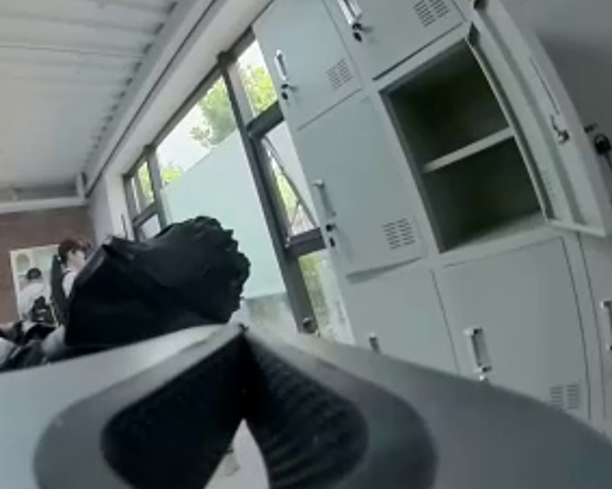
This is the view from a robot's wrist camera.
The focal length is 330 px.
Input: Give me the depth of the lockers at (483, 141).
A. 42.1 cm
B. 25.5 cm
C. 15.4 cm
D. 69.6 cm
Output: D
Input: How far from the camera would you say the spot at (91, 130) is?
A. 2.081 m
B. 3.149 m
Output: B
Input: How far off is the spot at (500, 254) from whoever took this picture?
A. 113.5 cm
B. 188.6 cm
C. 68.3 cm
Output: C
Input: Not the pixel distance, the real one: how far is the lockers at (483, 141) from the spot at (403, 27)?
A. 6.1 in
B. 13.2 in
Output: B
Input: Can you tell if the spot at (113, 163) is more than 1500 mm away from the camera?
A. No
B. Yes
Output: B
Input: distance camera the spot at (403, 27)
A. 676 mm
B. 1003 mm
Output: A
